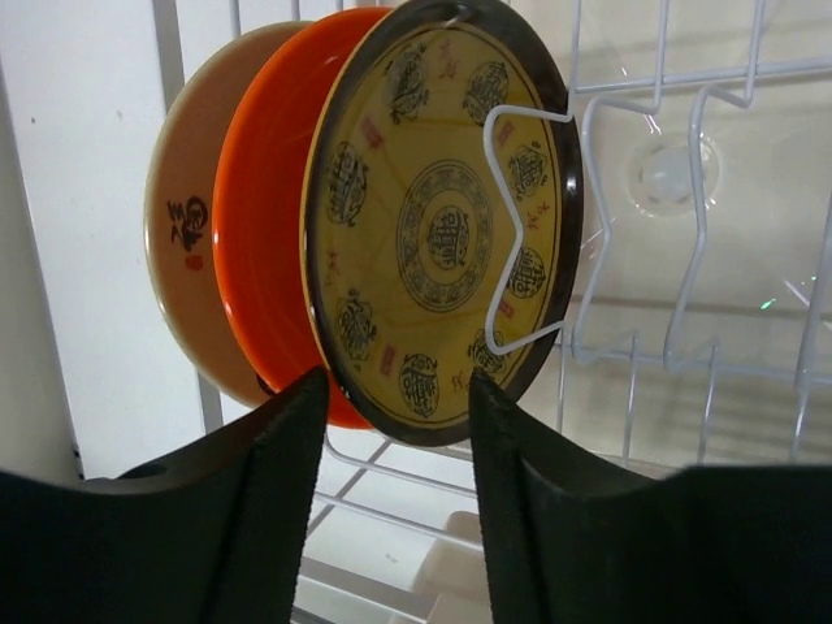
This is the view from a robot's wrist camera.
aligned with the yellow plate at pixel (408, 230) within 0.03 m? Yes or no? Yes
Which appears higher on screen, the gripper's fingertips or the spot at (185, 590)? The gripper's fingertips are higher in the image.
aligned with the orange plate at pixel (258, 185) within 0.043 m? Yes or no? No
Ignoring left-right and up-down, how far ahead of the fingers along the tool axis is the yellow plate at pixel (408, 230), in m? Approximately 0.043 m.
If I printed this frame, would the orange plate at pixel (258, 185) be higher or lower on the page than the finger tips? The orange plate at pixel (258, 185) is higher in the frame.
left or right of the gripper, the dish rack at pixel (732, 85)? Should be right.
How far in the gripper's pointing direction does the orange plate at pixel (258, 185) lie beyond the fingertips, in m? 0.041 m from the fingertips.
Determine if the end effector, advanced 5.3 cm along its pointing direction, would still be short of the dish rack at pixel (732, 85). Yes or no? Yes
